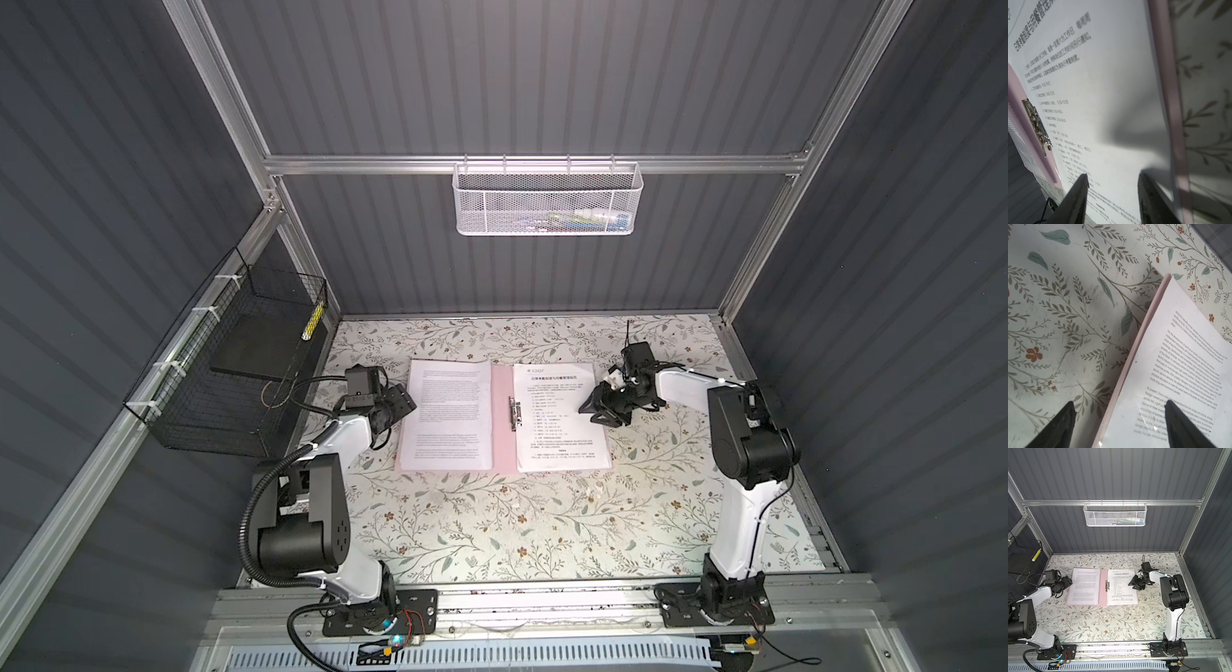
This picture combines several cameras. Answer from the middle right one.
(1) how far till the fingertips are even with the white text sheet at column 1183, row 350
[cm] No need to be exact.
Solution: 9
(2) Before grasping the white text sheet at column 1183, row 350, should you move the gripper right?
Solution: yep
